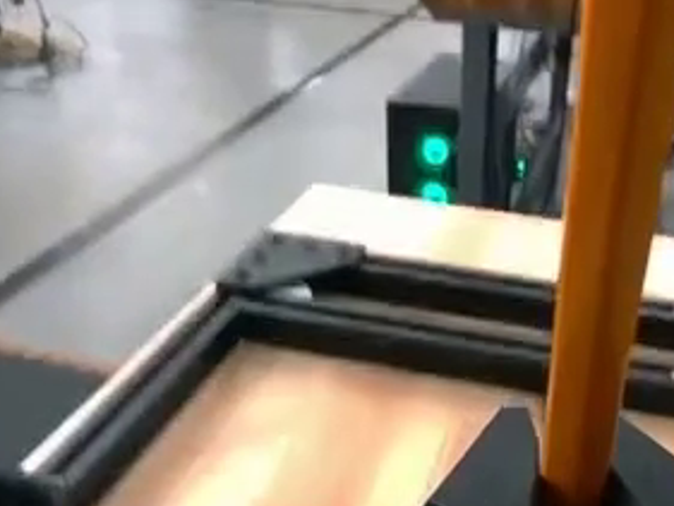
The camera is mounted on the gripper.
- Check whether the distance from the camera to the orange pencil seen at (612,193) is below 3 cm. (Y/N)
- N.
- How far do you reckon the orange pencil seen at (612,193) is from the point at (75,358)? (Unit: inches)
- 75.5 in.
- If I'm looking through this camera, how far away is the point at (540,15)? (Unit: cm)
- 123.9 cm.
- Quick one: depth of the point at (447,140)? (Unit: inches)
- 71.5 in.
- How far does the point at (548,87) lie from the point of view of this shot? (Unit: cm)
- 249.6 cm.
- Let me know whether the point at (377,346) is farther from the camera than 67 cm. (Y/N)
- N.
